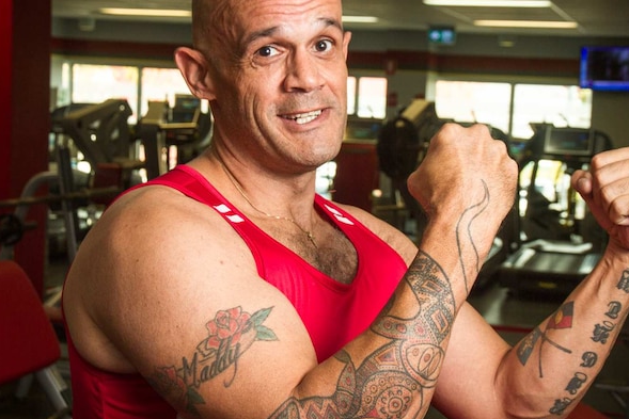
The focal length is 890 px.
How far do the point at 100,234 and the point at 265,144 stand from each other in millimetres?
250

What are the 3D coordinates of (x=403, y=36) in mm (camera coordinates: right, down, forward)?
(1212, -2363, 12160)

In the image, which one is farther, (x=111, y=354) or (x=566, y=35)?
(x=566, y=35)

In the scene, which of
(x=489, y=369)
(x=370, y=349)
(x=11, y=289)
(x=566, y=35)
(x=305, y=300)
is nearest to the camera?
(x=370, y=349)

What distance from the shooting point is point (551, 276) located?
22.4ft

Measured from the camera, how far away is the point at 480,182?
1.01m

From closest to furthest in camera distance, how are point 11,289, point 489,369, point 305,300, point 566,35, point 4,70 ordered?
point 305,300 → point 489,369 → point 11,289 → point 4,70 → point 566,35

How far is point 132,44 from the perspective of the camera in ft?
43.9

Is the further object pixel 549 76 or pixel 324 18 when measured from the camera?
pixel 549 76

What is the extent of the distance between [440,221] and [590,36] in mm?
11510

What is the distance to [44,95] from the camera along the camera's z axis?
5.42 metres

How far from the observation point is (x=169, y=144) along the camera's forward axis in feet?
20.4

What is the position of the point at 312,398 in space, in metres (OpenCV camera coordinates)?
(0.00, 0.19, 0.91)

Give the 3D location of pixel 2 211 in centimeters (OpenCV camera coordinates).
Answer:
(-172, 1, 505)

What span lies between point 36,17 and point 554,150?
4756 mm

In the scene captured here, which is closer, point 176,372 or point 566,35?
point 176,372

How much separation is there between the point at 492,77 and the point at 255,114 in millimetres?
11788

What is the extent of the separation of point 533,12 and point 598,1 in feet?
4.28

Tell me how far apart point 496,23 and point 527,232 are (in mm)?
3148

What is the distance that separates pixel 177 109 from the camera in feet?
30.7

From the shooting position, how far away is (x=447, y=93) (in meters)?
12.8

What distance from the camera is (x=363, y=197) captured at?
23.1ft

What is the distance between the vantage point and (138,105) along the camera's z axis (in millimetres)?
13784
